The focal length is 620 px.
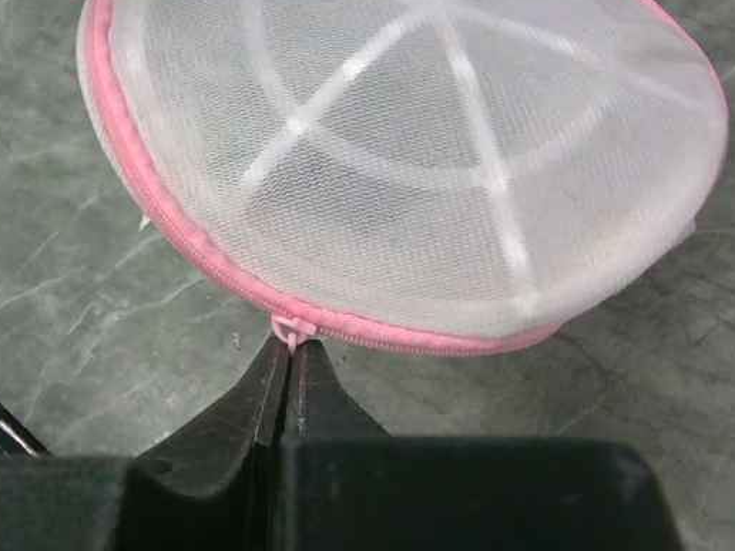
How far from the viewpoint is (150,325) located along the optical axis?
26.4cm

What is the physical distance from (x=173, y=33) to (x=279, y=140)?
0.04 metres

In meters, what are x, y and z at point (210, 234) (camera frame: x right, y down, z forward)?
(-0.036, -0.009, 0.139)

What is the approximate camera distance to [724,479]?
0.711 ft

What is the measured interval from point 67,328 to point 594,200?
231 mm

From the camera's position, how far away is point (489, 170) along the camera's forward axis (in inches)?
5.39

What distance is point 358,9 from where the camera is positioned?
0.471ft

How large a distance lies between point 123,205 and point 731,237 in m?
0.25

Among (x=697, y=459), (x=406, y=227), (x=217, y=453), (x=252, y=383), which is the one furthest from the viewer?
(x=697, y=459)

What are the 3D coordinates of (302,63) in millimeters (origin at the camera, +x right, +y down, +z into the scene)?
(-15, -49, 141)

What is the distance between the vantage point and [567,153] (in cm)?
13.9

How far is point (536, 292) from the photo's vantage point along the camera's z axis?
0.14m

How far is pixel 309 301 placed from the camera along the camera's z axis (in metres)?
0.14

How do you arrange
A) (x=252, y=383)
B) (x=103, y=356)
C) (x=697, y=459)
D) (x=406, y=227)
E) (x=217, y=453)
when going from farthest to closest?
(x=103, y=356), (x=697, y=459), (x=406, y=227), (x=252, y=383), (x=217, y=453)

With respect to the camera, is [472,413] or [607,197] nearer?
[607,197]

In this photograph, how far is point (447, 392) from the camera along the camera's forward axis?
23.8cm

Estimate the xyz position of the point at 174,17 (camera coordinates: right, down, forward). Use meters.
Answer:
(-0.046, -0.062, 0.144)

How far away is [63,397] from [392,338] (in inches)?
7.55

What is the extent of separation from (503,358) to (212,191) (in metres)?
0.14

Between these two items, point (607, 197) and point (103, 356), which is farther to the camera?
point (103, 356)

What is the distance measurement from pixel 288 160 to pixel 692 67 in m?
0.10

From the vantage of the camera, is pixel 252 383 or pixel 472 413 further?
pixel 472 413

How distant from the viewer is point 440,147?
0.14 meters
